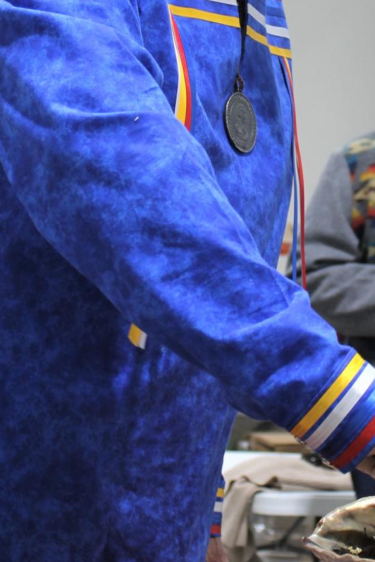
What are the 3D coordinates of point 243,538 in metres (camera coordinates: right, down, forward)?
(0.16, 0.72, 3.57)

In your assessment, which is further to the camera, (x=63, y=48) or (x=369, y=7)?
(x=369, y=7)

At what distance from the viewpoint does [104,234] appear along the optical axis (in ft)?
2.76

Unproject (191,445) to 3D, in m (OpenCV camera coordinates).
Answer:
(0.00, 0.14, 1.10)

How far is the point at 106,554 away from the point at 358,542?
0.79 ft

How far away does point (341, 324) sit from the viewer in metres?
2.66

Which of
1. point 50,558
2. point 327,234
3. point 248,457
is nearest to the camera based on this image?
point 50,558

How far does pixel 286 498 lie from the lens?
11.1 ft

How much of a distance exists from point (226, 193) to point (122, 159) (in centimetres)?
29

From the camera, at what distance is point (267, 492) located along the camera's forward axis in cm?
344

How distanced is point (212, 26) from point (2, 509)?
1.52 ft

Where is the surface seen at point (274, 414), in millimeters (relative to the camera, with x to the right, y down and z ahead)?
(58, 88, 837)

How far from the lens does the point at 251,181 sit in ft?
3.75

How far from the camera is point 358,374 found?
0.84 meters

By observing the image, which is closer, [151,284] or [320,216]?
[151,284]

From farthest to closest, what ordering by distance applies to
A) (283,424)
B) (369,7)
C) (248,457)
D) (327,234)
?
(369,7)
(248,457)
(327,234)
(283,424)

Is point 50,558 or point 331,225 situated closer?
point 50,558

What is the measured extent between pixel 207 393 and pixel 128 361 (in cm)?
11

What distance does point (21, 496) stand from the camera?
3.29ft

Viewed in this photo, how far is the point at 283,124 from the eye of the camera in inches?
48.3

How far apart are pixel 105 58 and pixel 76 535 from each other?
1.28 ft

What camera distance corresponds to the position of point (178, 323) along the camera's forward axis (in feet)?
2.71

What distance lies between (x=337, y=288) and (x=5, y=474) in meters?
1.74
